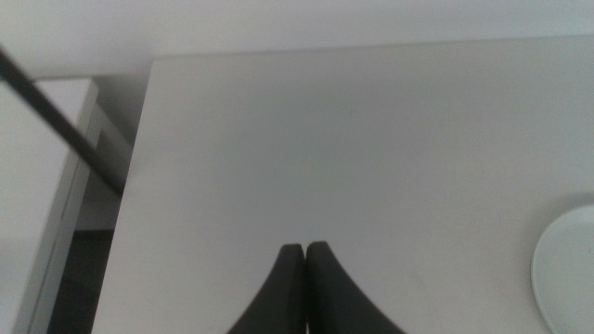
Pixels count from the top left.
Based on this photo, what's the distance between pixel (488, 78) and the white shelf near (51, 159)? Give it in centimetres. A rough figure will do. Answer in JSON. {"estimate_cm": 59}
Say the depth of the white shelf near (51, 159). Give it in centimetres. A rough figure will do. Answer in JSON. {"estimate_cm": 55}
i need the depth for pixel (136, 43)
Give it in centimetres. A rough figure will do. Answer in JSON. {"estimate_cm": 59}
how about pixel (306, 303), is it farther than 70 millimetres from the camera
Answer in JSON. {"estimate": true}
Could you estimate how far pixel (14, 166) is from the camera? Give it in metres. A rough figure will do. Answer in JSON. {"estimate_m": 0.55}
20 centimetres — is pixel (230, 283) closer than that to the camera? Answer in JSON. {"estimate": false}
